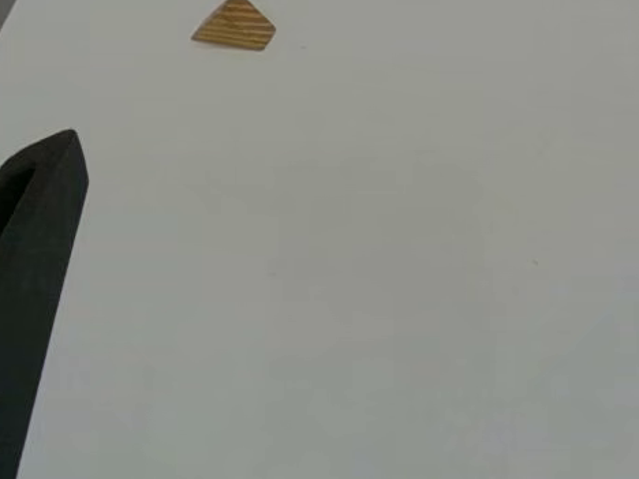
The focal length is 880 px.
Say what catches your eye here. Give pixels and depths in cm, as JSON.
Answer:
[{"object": "table", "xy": [434, 306], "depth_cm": 39.8}]

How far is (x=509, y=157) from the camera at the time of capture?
46.1 cm

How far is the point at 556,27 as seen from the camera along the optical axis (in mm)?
538

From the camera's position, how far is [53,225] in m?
0.106

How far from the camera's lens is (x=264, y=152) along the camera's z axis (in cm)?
47.5

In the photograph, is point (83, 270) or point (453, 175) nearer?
point (83, 270)

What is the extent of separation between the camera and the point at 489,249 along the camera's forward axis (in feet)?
1.373

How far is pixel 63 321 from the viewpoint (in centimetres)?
40.4

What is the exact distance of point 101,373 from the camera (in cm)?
38.6

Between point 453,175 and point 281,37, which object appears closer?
point 453,175

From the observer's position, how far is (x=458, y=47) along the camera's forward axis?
52.7 cm

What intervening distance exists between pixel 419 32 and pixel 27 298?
473mm

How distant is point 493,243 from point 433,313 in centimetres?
5.2

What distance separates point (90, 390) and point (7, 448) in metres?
0.298

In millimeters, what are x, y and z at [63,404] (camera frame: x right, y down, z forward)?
(-106, 68, 376)

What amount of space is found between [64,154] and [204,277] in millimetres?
308

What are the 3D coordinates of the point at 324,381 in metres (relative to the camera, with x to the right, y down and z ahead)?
(0.002, 0.060, 0.376)

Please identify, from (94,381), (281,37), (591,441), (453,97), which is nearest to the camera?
(591,441)
